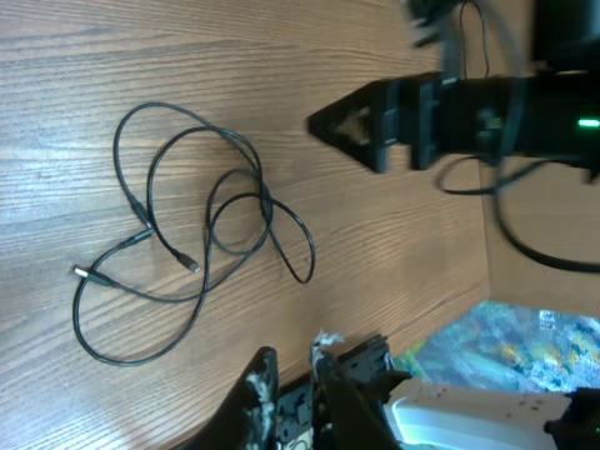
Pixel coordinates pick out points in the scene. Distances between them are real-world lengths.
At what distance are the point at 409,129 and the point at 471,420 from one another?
278mm

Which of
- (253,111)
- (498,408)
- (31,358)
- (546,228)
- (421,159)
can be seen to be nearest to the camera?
(421,159)

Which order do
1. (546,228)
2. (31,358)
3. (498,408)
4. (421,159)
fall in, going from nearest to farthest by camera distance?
(421,159), (498,408), (31,358), (546,228)

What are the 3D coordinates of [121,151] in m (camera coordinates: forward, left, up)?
(0.452, 0.199, 0.082)

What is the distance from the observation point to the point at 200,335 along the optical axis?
512mm

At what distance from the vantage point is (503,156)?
0.951ft

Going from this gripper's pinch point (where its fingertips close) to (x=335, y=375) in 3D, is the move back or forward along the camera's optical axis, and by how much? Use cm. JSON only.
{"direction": "back", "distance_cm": 1.7}

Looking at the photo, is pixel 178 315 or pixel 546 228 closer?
pixel 178 315

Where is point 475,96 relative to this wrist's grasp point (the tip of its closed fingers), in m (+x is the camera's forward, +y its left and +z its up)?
(0.187, -0.123, 0.123)

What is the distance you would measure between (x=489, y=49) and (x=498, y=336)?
0.673 meters

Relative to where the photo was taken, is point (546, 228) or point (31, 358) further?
point (546, 228)

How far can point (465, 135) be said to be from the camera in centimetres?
29.1

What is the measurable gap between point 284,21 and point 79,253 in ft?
1.379

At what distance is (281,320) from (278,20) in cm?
43.3

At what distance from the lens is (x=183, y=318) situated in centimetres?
49.7

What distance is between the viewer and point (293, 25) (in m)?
0.600

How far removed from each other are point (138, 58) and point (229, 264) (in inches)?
10.62

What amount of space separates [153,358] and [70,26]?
14.65 inches

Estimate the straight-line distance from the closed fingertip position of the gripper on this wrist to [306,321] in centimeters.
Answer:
53.5

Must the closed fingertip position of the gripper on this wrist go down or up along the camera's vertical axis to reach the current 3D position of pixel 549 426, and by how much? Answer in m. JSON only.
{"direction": "down", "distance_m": 0.127}

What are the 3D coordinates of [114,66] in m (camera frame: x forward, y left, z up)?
(0.447, 0.205, 0.175)

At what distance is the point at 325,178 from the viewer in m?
0.640

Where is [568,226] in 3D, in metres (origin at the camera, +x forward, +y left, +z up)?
(0.815, -0.544, -0.004)

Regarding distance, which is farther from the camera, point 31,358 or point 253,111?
point 253,111

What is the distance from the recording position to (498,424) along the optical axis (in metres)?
0.354

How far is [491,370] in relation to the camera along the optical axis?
103.1 cm

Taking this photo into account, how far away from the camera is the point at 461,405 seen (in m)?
0.400
